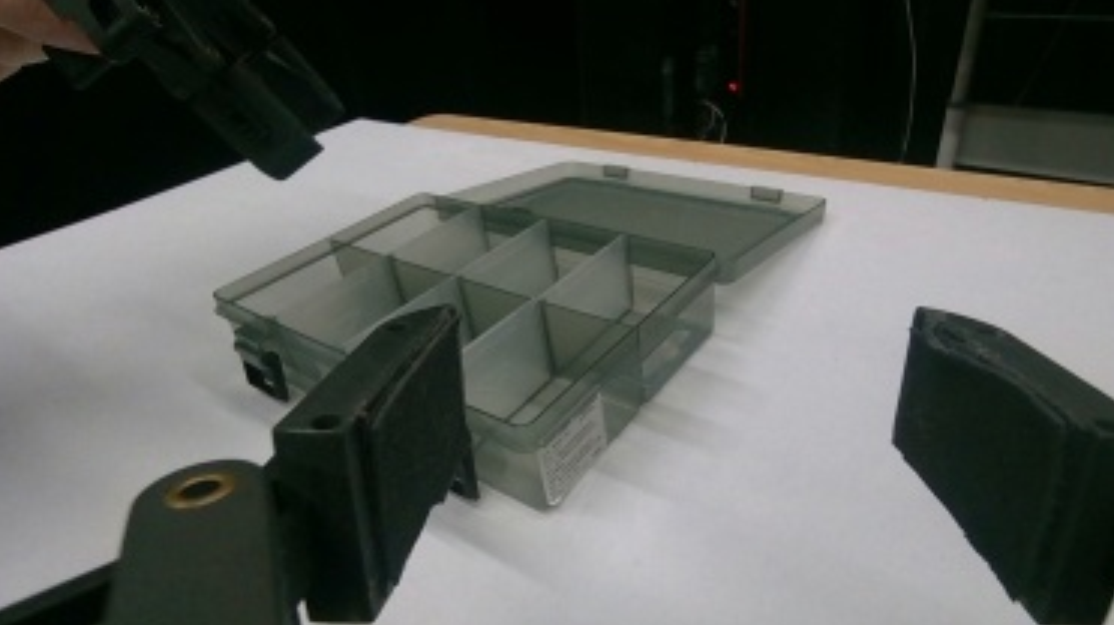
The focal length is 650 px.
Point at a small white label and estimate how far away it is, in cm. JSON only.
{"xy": [581, 443], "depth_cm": 22.8}
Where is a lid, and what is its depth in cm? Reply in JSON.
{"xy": [731, 220], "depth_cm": 40.1}
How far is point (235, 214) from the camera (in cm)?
48.6
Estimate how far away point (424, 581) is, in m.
0.208
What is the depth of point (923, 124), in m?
1.619
